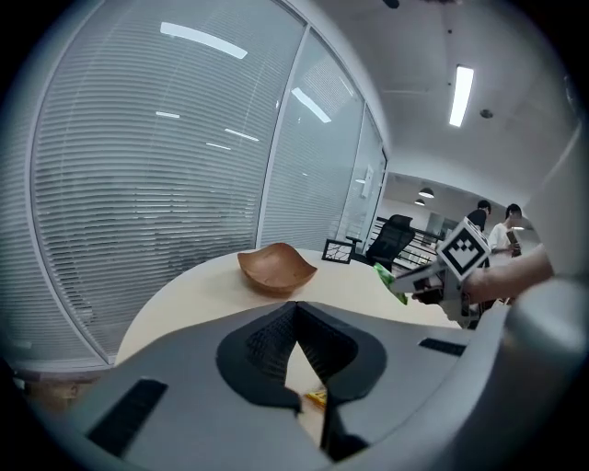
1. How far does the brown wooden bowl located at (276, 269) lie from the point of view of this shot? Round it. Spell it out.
Forty-eight centimetres
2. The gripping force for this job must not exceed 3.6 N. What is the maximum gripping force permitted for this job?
3.6 N
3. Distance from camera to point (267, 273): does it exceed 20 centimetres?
Yep
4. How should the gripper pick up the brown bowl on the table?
It should grasp the rim gently from above and keep the bowl level while lifting it.
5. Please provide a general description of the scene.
A pale, rounded table stands in an indoor room beside glass partitions fitted with horizontal blinds. A brown bowl rests on the table, and a second hand-held device bearing a square black-and-white marker is visible on the right. Two people can be seen in the background.
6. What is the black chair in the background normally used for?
It is normally used for sitting, typically while working at a desk.
